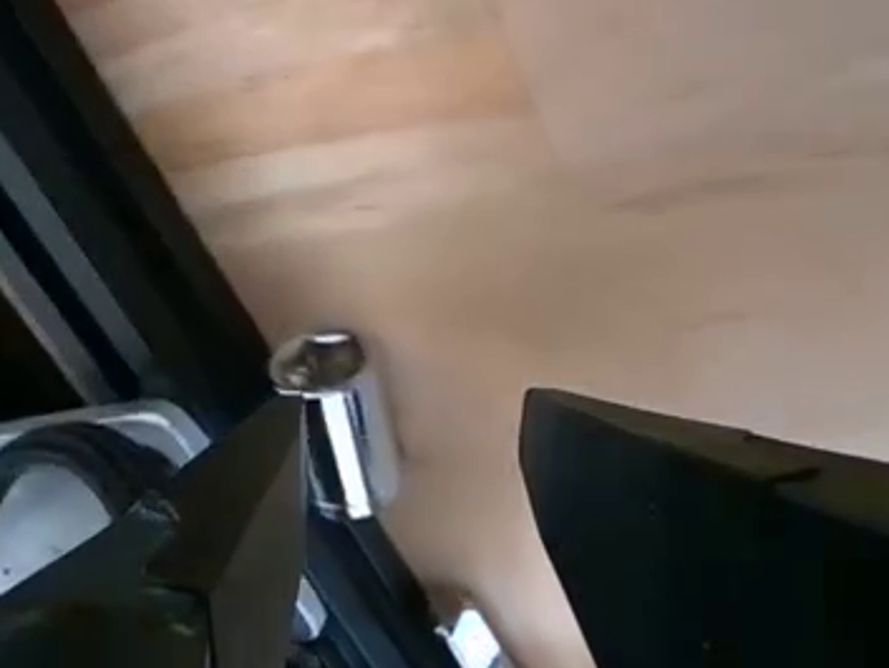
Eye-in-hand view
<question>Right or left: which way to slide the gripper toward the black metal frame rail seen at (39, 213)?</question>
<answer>Left!</answer>
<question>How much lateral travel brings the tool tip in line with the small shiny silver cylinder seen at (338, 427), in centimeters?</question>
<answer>Roughly 1.1 cm left.</answer>
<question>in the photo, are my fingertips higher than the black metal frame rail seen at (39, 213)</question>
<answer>No.</answer>
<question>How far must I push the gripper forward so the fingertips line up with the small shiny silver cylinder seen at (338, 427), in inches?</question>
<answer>0.3 in from the fingertips.</answer>
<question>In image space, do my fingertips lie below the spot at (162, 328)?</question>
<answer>Yes.</answer>
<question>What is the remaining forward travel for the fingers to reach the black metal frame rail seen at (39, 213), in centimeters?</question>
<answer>1.2 cm forward.</answer>
